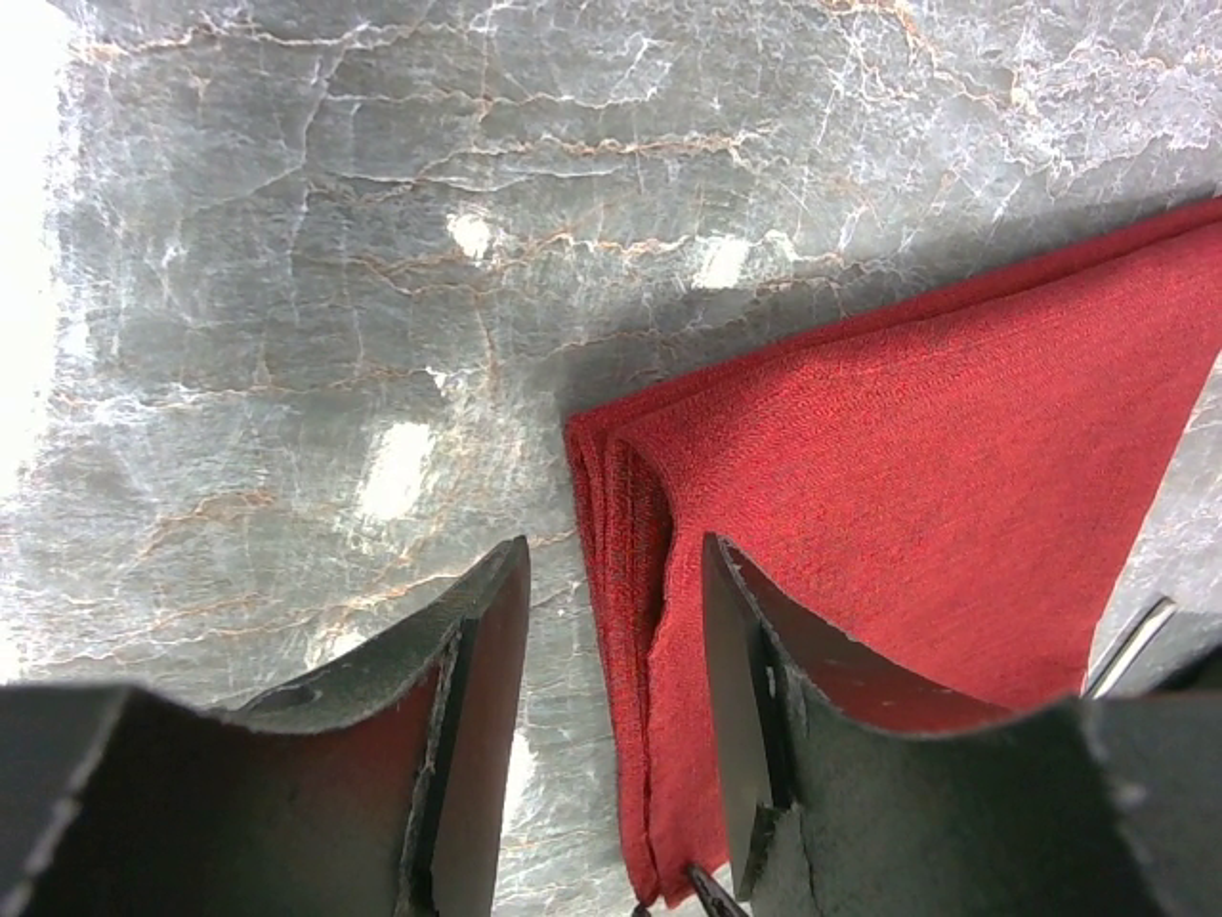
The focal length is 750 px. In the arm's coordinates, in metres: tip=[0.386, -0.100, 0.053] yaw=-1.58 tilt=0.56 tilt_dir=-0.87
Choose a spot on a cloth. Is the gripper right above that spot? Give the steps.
Cloth: at (940, 463)
Where the gripper would land: (538, 457)
Error right in the image: about 0.135 m
Error up in the image: about -0.033 m
Image right, in the arm's axes = (cos(yaw), sin(yaw)) = (cos(-1.58), sin(-1.58)) = (-0.009, -1.000)
Image up, in the arm's axes = (-sin(yaw), cos(yaw)) = (1.000, -0.009)
Move = error right * image right + error up * image up = 0.135 * (-0.009, -1.000) + (-0.033) * (1.000, -0.009) = (-0.034, -0.135) m
New position = tip + move = (0.386, -0.100) + (-0.034, -0.135) = (0.352, -0.235) m
Length of the move = sqrt((-0.034)^2 + (-0.135)^2) = 0.139 m
Lined up (within 0.02 m)? 0.139 >= 0.02, so no
